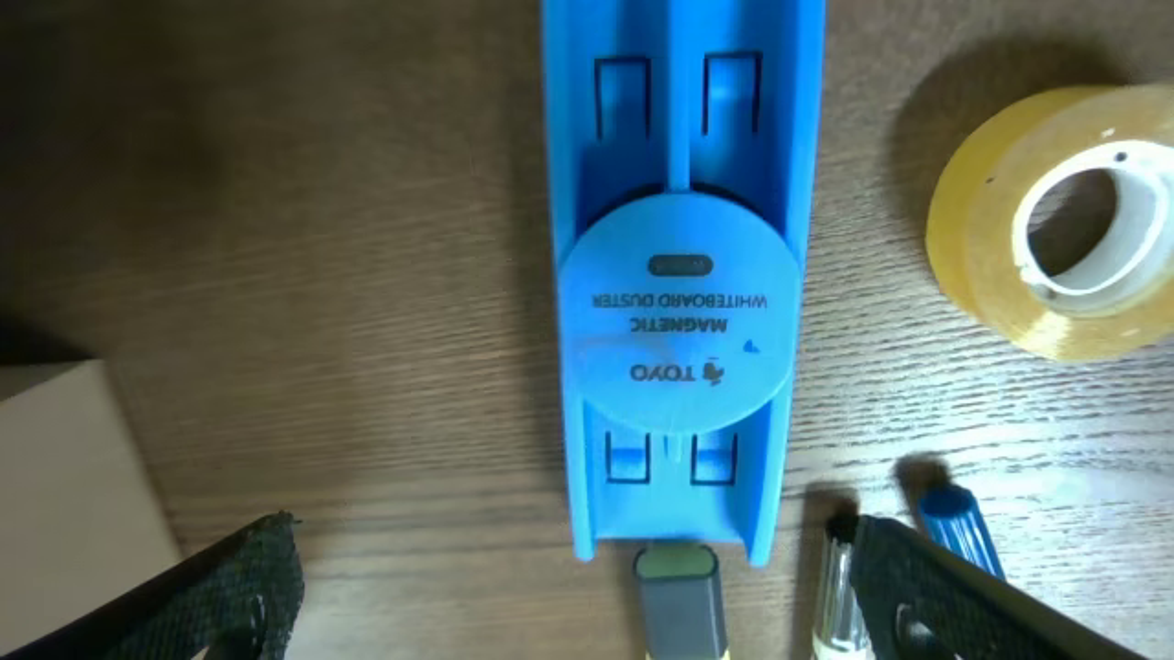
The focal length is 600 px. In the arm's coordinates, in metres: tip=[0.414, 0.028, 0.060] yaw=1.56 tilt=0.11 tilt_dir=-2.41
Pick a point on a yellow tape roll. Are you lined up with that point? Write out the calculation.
Yellow tape roll: pixel (1090, 312)
Where the gripper would land: (596, 414)
Offset right in the picture ~ 0.107 m
Offset up in the picture ~ 0.025 m
Picture right, in the arm's axes = (cos(yaw), sin(yaw)) = (cos(1.56), sin(1.56)) = (0.011, 1.000)
Picture up, in the arm's axes = (-sin(yaw), cos(yaw)) = (-1.000, 0.011)
Move = offset right * picture right + offset up * picture up = 0.107 * (0.011, 1.000) + 0.025 * (-1.000, 0.011) = (-0.024, 0.107) m
Goal = tip + move = (0.414, 0.028) + (-0.024, 0.107) = (0.390, 0.135) m
Distance to move = sqrt((-0.024)**2 + 0.107**2) = 0.110 m
Lined up (within 0.02 m)? 0.110 >= 0.02, so no
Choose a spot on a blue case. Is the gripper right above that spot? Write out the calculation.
Blue case: pixel (683, 76)
Where the gripper would land: (596, 414)
Offset right in the picture ~ 0.015 m
Offset up in the picture ~ 0.072 m
Picture right, in the arm's axes = (cos(yaw), sin(yaw)) = (cos(1.56), sin(1.56)) = (0.011, 1.000)
Picture up, in the arm's axes = (-sin(yaw), cos(yaw)) = (-1.000, 0.011)
Move = offset right * picture right + offset up * picture up = 0.015 * (0.011, 1.000) + 0.072 * (-1.000, 0.011) = (-0.072, 0.016) m
Goal = tip + move = (0.414, 0.028) + (-0.072, 0.016) = (0.342, 0.044) m
Distance to move = sqrt((-0.072)**2 + 0.016**2) = 0.074 m
Lined up (within 0.02 m)? 0.074 >= 0.02, so no
